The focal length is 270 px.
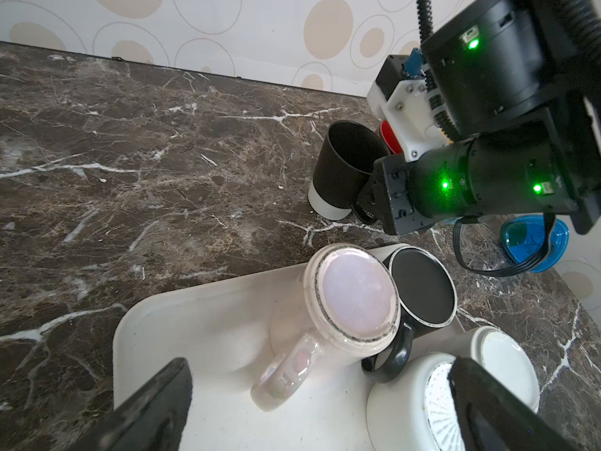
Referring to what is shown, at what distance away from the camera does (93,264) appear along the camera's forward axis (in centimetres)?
27.1

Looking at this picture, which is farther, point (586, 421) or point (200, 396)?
point (586, 421)

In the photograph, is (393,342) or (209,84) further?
(209,84)

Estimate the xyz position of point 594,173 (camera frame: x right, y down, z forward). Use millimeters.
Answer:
(162, -27, 133)

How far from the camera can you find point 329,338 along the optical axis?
18.2 cm

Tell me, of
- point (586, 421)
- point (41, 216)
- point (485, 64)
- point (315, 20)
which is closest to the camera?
point (485, 64)

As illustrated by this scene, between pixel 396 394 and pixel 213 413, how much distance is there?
15.6cm

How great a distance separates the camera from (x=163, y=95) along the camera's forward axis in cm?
41.7

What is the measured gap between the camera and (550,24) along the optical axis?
11.5 centimetres

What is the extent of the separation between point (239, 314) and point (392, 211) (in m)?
0.180

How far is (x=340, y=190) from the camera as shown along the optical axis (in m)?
0.326

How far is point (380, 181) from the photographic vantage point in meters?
0.232

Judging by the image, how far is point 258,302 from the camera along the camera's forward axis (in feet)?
0.963

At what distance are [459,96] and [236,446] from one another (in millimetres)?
291

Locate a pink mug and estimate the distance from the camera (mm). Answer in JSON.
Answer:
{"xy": [353, 303], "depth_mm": 196}

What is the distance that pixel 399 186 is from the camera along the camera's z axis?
224mm

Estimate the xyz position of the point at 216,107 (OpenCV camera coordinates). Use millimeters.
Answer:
(-134, -178, 442)

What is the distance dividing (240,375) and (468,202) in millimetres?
239
